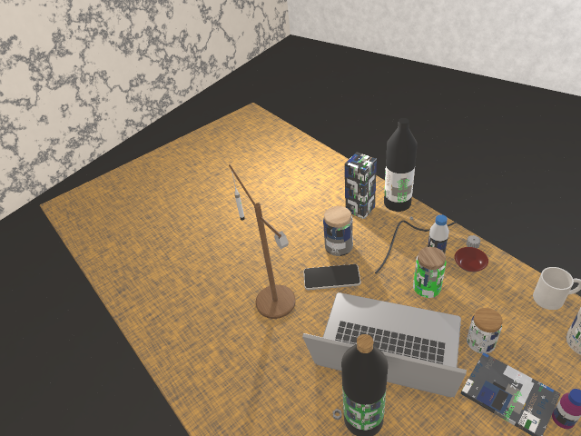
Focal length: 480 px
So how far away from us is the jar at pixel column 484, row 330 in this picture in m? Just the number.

1.10

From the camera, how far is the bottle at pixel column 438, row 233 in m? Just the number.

1.31

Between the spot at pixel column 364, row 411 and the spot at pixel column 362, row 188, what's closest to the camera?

spot at pixel column 364, row 411

